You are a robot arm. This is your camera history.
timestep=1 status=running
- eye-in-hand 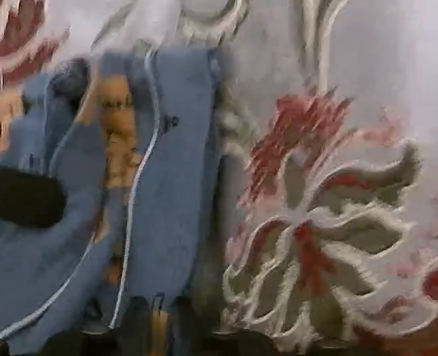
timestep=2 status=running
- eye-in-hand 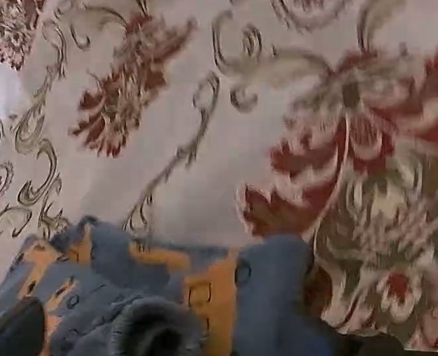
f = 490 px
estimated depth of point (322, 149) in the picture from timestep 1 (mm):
127
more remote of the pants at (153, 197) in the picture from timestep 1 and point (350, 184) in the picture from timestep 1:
pants at (153, 197) in the picture from timestep 1
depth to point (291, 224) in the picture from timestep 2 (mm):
247
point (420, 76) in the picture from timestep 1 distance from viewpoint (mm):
108
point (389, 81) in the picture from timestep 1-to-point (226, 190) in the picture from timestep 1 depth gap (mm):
43
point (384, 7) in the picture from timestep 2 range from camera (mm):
278
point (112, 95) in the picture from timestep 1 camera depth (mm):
175
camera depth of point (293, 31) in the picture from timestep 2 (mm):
330
